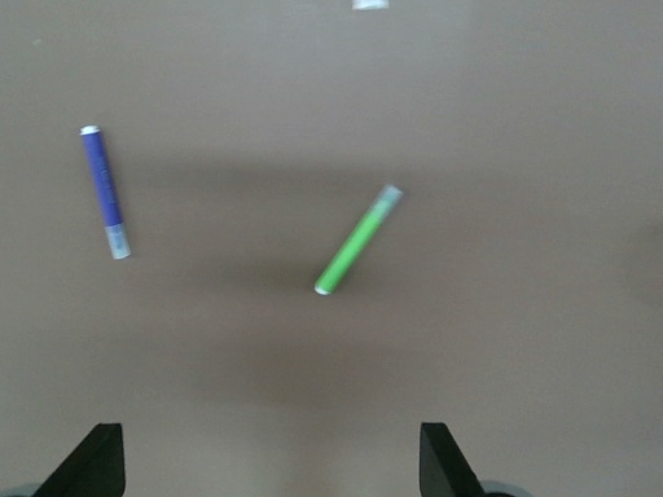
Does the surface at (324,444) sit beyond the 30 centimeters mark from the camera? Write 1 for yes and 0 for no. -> 1
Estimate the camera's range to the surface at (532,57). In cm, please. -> 45.2 centimeters
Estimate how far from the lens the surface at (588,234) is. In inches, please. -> 20.2 inches
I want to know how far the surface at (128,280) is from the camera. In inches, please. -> 20.2 inches
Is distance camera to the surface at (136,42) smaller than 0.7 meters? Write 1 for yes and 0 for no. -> 1
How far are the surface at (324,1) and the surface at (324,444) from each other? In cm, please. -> 47.2 centimeters
